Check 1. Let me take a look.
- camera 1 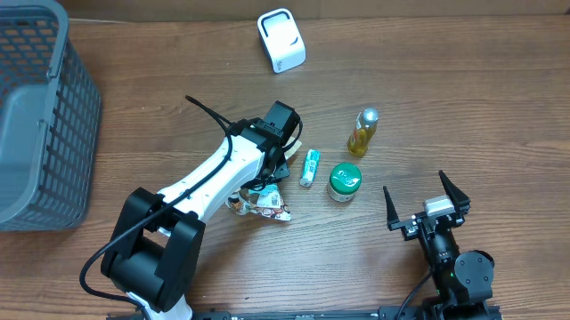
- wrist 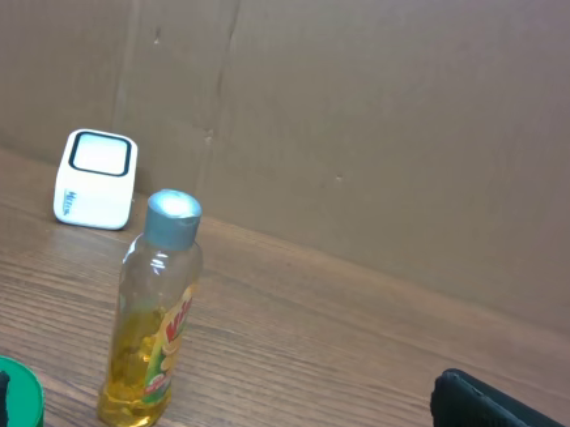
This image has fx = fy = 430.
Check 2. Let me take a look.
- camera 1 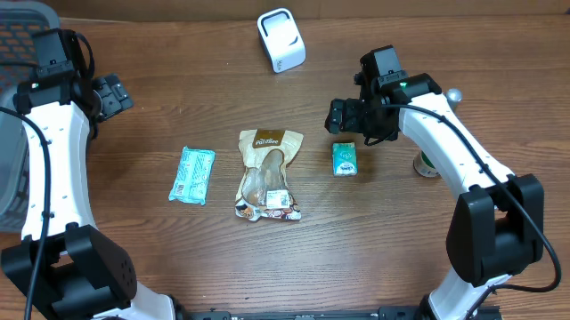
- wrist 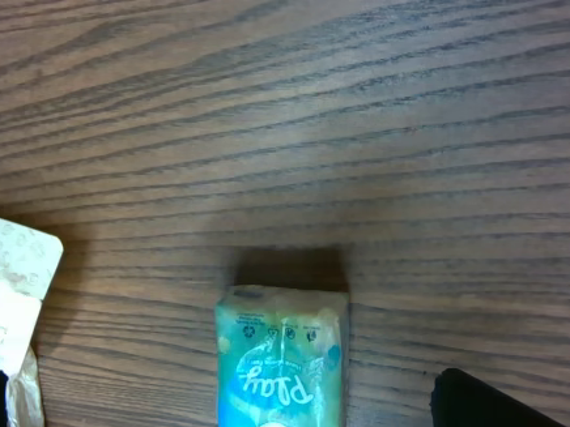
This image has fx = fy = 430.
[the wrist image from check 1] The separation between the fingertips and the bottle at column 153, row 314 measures 15.7 centimeters.
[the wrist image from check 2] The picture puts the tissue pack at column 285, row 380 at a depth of 14.9 centimeters.
